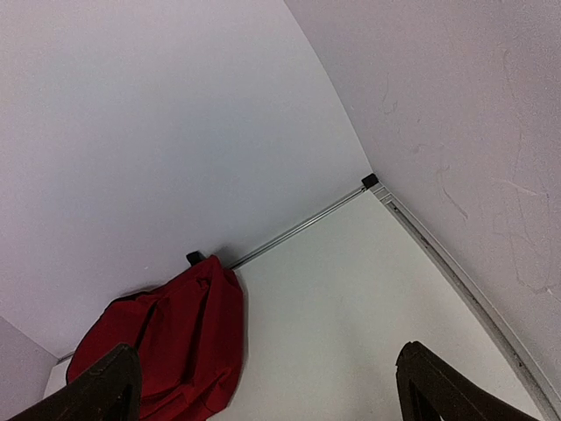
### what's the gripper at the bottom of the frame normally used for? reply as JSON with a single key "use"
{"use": "grasping and picking up objects"}

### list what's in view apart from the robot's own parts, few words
red fabric item, white surface, pale walls, metal edge rails, small black fittings

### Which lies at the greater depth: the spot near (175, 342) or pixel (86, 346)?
Pixel (86, 346).

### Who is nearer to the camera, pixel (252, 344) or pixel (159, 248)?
Pixel (252, 344).

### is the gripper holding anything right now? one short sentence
No, the jaws are open with nothing held between them.

